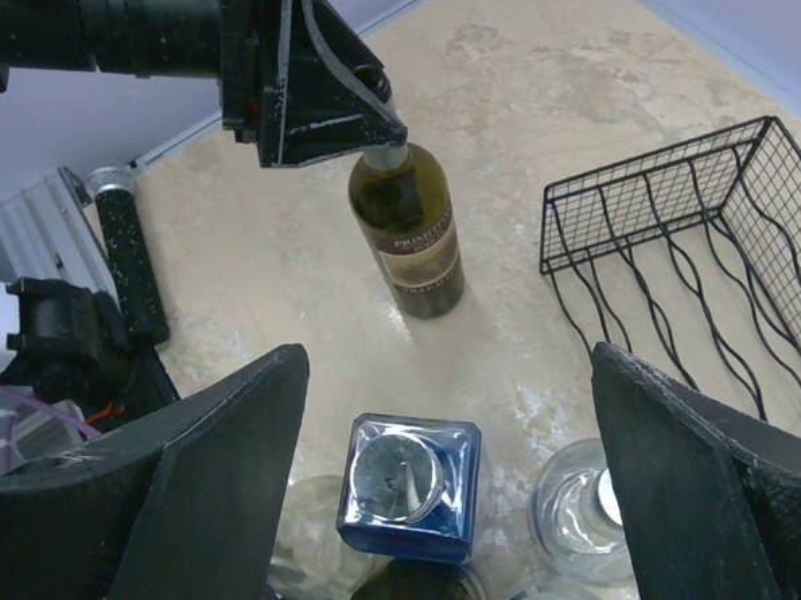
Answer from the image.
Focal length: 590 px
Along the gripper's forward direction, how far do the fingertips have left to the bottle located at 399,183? Around 245mm.
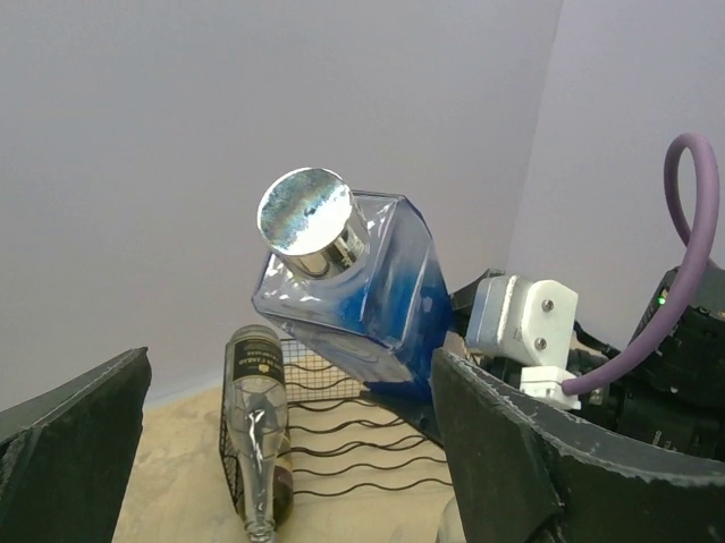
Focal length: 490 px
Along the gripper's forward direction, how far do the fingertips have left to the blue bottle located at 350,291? Around 36mm.
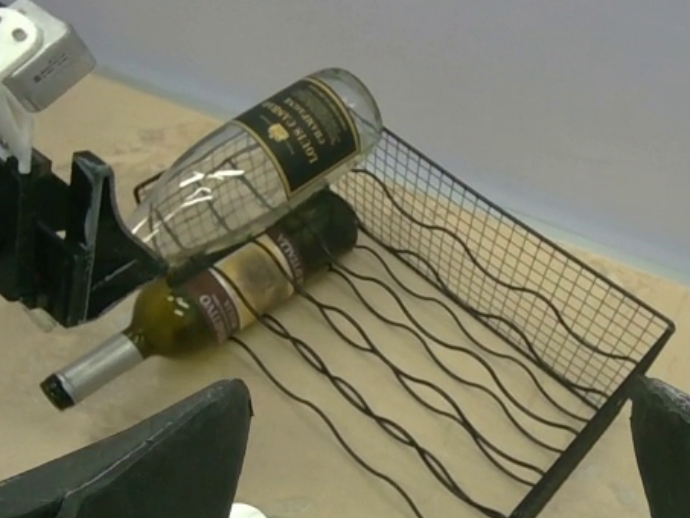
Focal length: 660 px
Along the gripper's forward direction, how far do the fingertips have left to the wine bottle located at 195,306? Around 285mm.
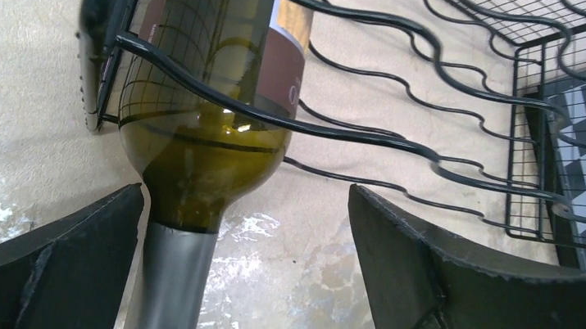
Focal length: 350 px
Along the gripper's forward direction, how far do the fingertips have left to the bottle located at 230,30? Around 31mm.
